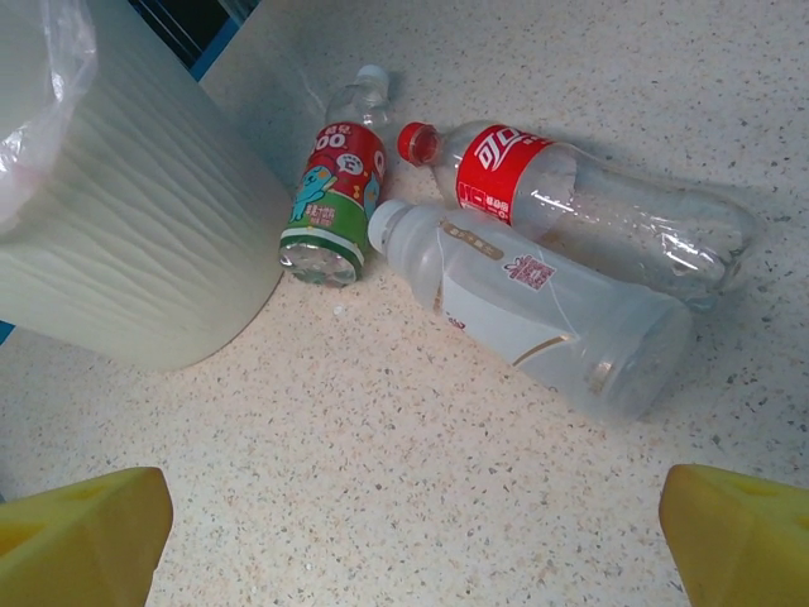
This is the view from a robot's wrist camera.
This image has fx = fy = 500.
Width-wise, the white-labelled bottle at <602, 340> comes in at 6 cm.
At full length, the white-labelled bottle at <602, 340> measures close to 20 cm.
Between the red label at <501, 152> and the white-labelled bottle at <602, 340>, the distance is 14 cm.
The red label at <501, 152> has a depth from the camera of 29 cm.
